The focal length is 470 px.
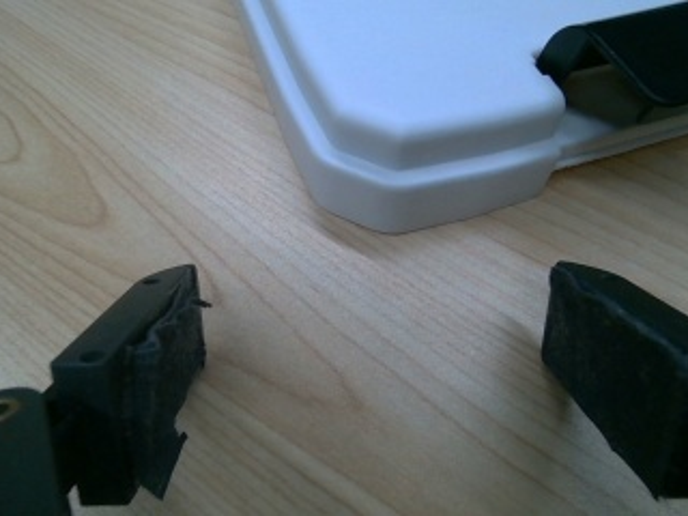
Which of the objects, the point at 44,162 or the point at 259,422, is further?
the point at 44,162

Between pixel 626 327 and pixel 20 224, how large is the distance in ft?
0.453

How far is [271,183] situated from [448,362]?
2.60 inches

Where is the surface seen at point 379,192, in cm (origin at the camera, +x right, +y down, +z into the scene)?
(0.8, -1.5, 10.9)

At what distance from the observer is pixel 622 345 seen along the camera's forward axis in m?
0.070

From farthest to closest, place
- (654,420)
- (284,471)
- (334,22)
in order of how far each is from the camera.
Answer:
1. (334,22)
2. (284,471)
3. (654,420)

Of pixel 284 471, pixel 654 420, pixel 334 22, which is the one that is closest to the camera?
pixel 654 420

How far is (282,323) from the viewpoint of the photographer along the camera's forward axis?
0.357ft

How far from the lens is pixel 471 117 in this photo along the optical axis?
4.05 inches

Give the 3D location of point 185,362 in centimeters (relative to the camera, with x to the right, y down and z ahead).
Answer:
(-2.7, 1.8, 7.9)

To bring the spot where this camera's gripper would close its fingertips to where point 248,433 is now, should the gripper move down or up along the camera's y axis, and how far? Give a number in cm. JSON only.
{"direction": "down", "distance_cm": 3.0}

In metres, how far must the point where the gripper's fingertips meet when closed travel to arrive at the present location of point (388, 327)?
0.011

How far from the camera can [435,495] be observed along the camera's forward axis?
92 millimetres

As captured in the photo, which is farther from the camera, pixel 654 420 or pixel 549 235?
pixel 549 235

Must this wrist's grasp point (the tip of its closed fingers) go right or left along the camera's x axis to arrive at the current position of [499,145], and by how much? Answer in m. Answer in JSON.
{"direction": "right", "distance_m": 0.029}

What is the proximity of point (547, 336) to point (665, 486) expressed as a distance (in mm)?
38

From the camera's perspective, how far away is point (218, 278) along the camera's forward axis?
114mm

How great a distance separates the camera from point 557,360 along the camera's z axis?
3.51 inches

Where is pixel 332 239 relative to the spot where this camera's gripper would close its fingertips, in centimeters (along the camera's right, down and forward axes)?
(-1.0, -1.1, 0.8)

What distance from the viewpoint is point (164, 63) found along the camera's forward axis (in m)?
0.152

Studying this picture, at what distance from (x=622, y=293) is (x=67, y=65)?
17.0cm

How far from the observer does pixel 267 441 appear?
0.315 ft

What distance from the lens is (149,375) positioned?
0.064 meters

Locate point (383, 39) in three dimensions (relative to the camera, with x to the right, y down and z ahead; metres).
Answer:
(0.010, -0.053, 0.114)

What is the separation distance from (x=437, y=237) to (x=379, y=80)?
0.136ft

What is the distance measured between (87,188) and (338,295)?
3.00 inches

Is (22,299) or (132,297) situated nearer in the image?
(132,297)
